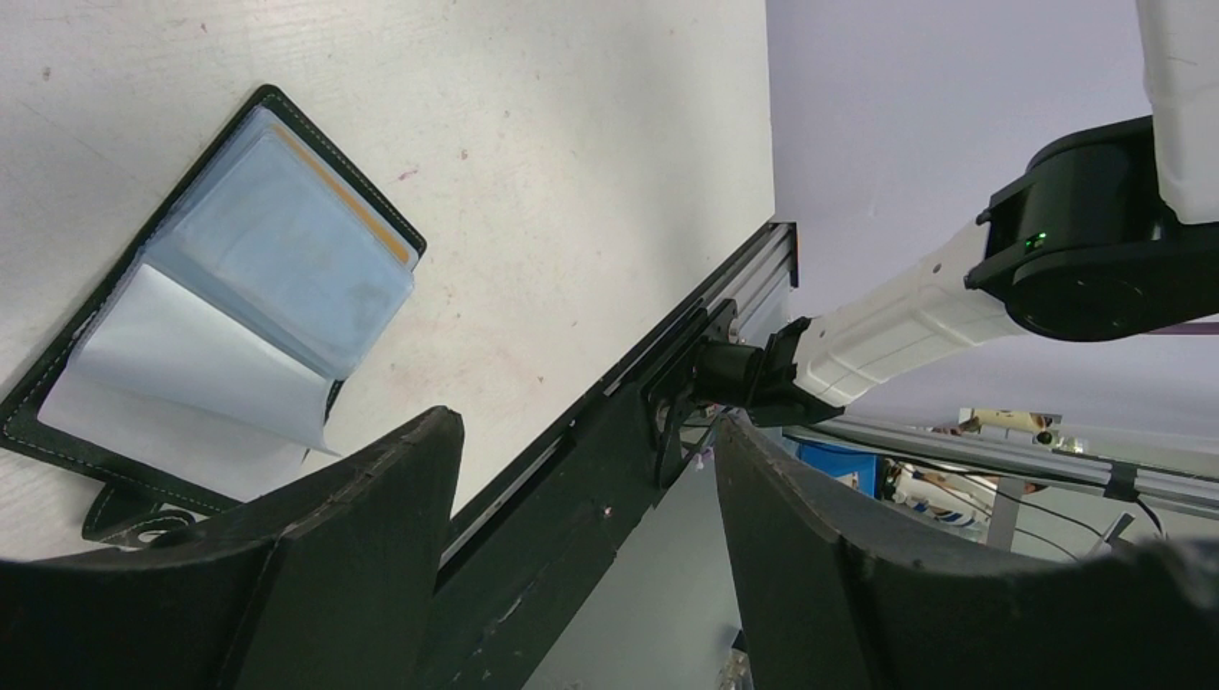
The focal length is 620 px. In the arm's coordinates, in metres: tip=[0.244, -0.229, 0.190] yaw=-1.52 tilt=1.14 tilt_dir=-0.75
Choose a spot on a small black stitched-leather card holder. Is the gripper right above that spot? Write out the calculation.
Small black stitched-leather card holder: at (171, 398)
Going straight down, the gripper lands at: (216, 344)
Offset right in the picture ≈ -0.017 m
Offset up in the picture ≈ -0.019 m
Picture right, in the arm's axes = (cos(yaw), sin(yaw)) = (cos(-1.52), sin(-1.52)) = (0.051, -0.999)
Picture up, in the arm's axes = (-sin(yaw), cos(yaw)) = (0.999, 0.051)
Move = offset right × picture right + offset up × picture up = -0.017 × (0.051, -0.999) + (-0.019) × (0.999, 0.051) = (-0.020, 0.016) m
Target = tip + move = (0.244, -0.229) + (-0.020, 0.016) = (0.224, -0.213) m
Length of the move = √((-0.020)² + 0.016²) = 0.026 m
Lined up (within 0.02 m)? 0.026 ≥ 0.02, so no
